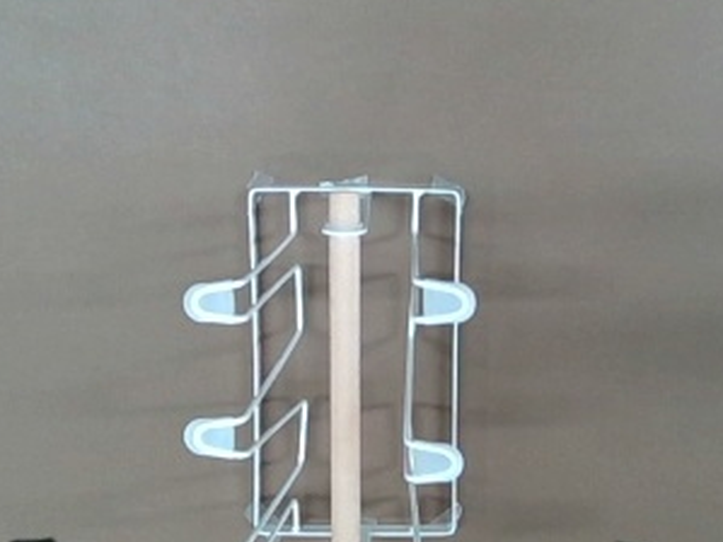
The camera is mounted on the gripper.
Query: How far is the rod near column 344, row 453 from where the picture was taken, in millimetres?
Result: About 439 millimetres
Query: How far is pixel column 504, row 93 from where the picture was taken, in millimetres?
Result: About 578 millimetres
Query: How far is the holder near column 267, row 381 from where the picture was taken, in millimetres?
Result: About 586 millimetres
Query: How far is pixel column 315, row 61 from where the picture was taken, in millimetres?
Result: About 578 millimetres
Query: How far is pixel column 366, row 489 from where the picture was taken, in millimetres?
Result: About 627 millimetres
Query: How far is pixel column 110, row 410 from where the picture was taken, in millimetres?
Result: About 622 millimetres
